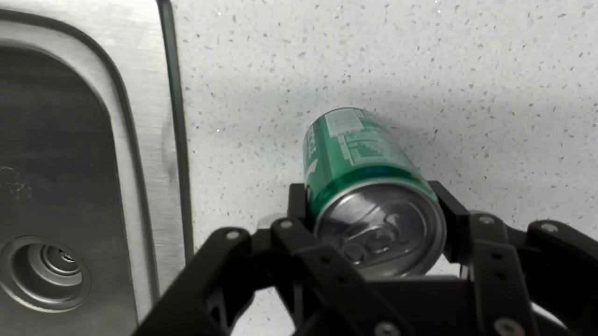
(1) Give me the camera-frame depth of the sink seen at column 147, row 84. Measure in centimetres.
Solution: About 21.8 cm from the camera.
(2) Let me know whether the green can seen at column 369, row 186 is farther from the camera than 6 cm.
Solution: yes
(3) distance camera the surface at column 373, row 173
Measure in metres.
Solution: 0.136 m, roughly.
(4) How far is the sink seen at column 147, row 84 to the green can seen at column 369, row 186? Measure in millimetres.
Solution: About 163 mm.
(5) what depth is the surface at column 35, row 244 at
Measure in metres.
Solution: It's about 0.434 m away.
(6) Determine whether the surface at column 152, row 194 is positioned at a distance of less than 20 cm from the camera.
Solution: no
